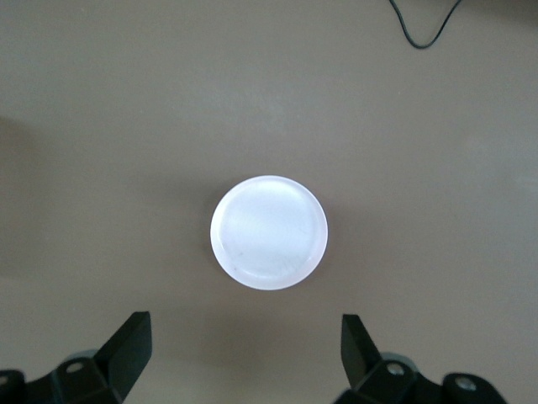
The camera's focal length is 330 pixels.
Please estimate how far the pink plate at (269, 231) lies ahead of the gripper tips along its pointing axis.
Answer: Approximately 36.3 centimeters.
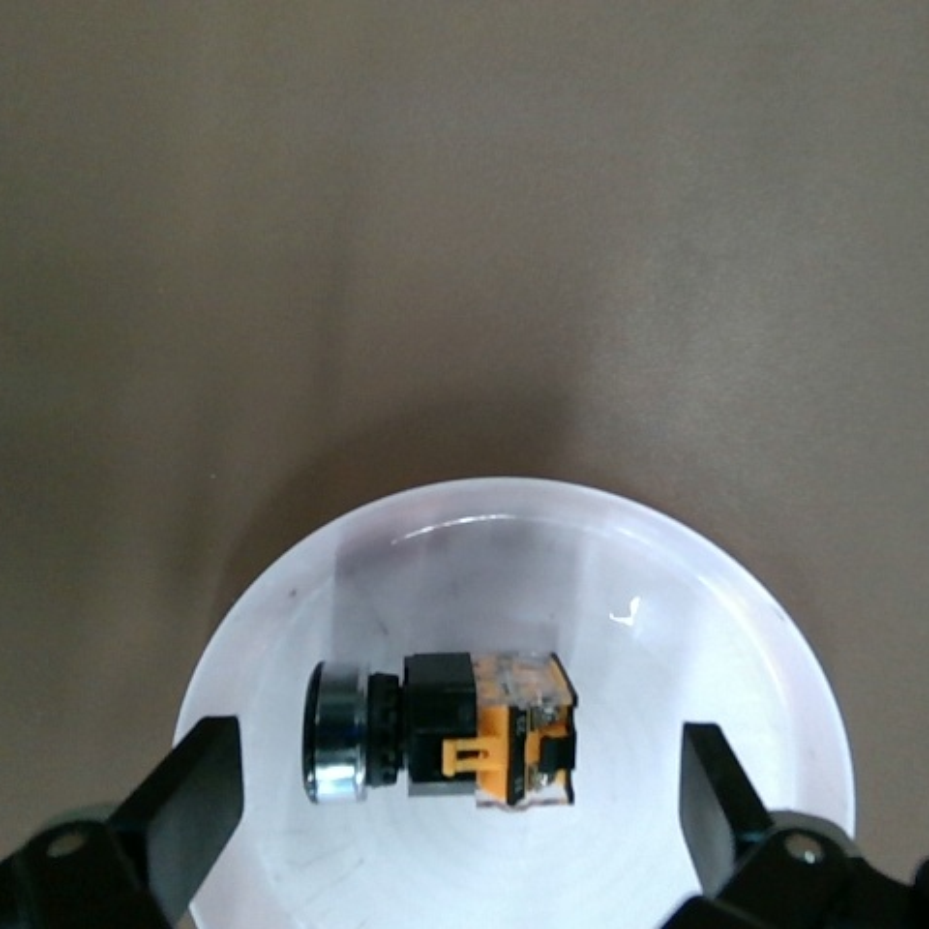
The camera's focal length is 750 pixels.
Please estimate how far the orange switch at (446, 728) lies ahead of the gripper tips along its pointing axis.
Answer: Approximately 1.7 centimeters.
